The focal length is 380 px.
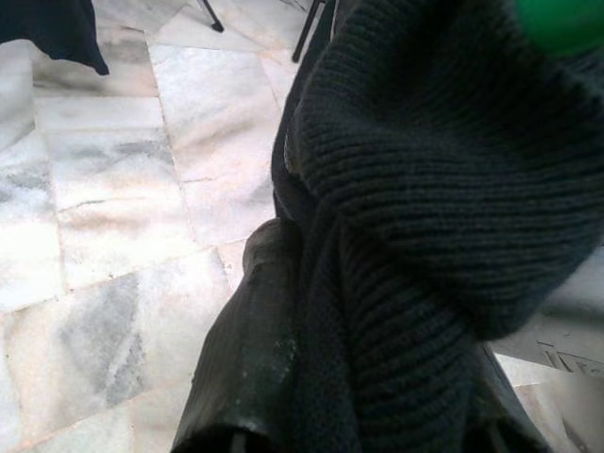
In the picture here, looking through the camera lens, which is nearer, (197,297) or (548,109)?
(548,109)

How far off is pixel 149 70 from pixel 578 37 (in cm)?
115.9

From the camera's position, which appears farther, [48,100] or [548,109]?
[48,100]

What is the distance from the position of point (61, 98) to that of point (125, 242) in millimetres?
447

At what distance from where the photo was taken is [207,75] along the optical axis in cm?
106.4

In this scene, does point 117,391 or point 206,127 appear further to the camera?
point 206,127

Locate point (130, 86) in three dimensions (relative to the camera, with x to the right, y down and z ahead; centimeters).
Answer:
(-45.9, -38.3, 100.4)

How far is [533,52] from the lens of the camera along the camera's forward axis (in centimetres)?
6.7

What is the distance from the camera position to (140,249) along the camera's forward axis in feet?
2.652

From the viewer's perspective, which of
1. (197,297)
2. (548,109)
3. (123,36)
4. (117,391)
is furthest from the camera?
(123,36)

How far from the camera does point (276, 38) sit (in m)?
1.185

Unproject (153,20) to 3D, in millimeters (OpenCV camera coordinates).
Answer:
(-454, -635, 1141)

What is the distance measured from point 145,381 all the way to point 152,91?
2.390 ft

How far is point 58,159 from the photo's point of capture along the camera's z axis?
87.0 centimetres

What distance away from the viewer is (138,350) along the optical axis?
28.24 inches

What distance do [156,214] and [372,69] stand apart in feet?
2.832

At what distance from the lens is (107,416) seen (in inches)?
25.85

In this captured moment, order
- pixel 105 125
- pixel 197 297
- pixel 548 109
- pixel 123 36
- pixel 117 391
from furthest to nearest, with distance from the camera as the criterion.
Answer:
pixel 123 36 > pixel 105 125 > pixel 197 297 > pixel 117 391 > pixel 548 109

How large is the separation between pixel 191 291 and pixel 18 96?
671 millimetres

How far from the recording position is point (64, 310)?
2.376 ft

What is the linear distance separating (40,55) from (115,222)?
565mm

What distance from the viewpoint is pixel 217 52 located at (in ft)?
3.660

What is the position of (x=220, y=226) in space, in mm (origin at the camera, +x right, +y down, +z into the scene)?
(-189, -8, 868)
